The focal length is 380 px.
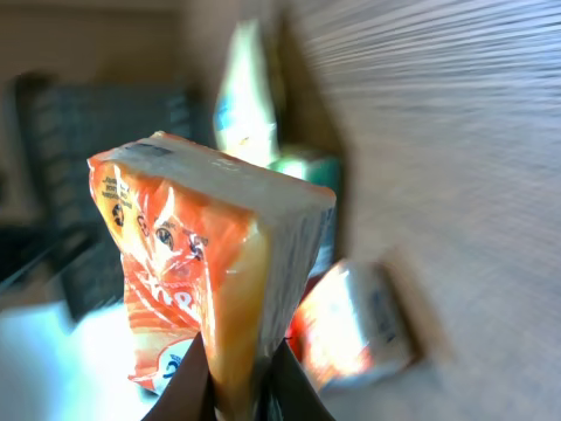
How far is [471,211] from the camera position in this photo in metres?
0.14

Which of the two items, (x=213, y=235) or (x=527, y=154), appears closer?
(x=213, y=235)

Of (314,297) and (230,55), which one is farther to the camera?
(230,55)

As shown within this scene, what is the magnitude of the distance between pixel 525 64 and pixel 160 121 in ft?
1.69

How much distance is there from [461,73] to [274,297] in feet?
0.36

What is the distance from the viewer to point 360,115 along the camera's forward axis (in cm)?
19.7

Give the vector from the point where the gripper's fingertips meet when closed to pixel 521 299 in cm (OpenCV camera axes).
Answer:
(8.5, -0.7, 3.2)

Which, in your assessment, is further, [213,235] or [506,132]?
[506,132]

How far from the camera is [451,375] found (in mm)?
161

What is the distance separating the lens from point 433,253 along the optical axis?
16.2 cm

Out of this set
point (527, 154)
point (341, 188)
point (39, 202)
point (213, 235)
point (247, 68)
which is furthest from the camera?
point (39, 202)

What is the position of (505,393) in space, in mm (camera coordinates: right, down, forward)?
(76, 63, 137)

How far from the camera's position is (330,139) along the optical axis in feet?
0.75

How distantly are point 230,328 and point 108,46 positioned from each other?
2.985ft

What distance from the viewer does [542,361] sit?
4.84 inches

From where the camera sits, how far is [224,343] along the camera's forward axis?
0.218 feet

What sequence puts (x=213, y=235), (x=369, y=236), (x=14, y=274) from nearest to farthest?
(x=213, y=235) < (x=369, y=236) < (x=14, y=274)

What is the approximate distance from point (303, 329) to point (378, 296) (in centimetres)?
6.1

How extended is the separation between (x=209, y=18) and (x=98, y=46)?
1.442 feet

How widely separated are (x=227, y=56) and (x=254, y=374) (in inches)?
16.74

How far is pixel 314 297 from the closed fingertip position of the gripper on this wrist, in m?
0.12

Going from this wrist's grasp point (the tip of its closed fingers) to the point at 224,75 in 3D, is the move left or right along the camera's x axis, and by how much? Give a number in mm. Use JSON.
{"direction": "left", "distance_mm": 59}

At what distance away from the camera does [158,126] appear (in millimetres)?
554

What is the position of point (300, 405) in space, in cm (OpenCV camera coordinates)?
(0.3, 3.1, 6.0)

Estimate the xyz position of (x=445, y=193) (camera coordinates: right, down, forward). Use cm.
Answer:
(6.2, -0.6, 15.0)

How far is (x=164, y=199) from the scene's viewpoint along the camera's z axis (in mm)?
75

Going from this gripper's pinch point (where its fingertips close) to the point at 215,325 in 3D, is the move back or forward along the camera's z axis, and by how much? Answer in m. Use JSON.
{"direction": "back", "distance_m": 0.028}
